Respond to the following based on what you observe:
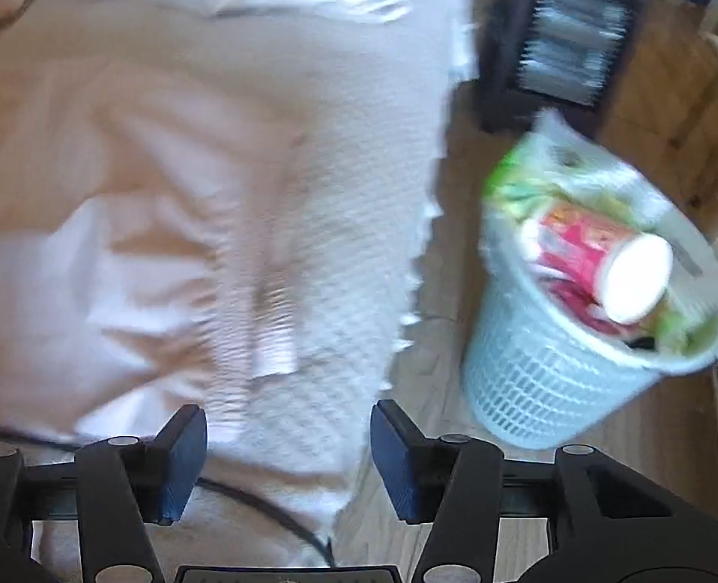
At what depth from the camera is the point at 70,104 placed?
0.267m

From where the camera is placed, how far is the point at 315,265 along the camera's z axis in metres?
0.273

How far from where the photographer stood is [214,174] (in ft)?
0.813

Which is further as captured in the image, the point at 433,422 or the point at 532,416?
the point at 433,422

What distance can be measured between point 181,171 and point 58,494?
0.201 meters

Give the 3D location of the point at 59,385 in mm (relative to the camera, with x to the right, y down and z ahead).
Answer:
(-118, 39, 199)

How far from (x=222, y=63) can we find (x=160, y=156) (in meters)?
0.120

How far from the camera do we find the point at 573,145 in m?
0.503

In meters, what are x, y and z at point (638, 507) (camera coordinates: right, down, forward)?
(0.043, 0.032, 0.073)

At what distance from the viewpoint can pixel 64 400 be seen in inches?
7.76

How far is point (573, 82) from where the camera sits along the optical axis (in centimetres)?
92.7

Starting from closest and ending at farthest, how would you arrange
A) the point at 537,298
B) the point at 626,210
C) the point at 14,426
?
the point at 14,426, the point at 537,298, the point at 626,210

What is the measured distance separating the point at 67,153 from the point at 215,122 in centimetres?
7.7

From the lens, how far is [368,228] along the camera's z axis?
0.997 feet

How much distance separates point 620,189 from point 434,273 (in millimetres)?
334

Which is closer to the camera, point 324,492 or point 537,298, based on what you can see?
point 324,492

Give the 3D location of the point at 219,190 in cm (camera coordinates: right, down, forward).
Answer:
(-6.2, -4.6, 24.5)

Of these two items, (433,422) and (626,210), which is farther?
(433,422)

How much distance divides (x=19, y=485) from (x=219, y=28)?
1.208 ft

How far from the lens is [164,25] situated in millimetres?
358

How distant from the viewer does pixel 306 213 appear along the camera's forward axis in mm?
282

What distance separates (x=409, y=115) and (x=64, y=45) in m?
0.256

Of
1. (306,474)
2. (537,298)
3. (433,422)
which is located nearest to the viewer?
(306,474)
